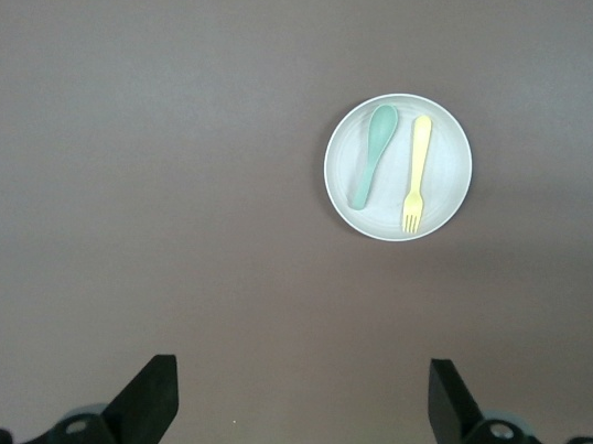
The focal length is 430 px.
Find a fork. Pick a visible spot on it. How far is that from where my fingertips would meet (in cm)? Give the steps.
Where the fingertips would meet: pixel (304, 383), depth ≈ 16.4 cm
Fork: pixel (423, 123), depth ≈ 58.0 cm
Forward = object depth - fingertip depth = 58.0 - 16.4 = 41.6 cm
Right of the fingertips ≈ 13.7 cm
Down from the fingertips ≈ -19.5 cm
Distance = sqrt(forward^2 + right^2 + down^2) = sqrt(41.6^2 + 13.7^2 + (-19.5)^2) = 47.9 cm
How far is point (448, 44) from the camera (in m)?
0.570
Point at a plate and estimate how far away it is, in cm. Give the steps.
Pixel: (449, 162)
Opposite edges: (324, 167), (471, 167)
Size in pixels = 471 - 324 = 147 px
True size ≈ 20.2 cm
Distance = focal length * true size / size in pixels = 430 * 20.2 / 147 = 59.1 cm
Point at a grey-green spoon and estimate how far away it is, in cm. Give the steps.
Pixel: (385, 118)
Opposite edges: (362, 208), (387, 105)
Size in pixels = sqrt((387 - 362)^2 + (208 - 105)^2) = 106 px
True size ≈ 14.5 cm
Distance = focal length * true size / size in pixels = 430 * 14.5 / 106 = 58.8 cm
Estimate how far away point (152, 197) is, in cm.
61.4
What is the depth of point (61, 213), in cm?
61.9
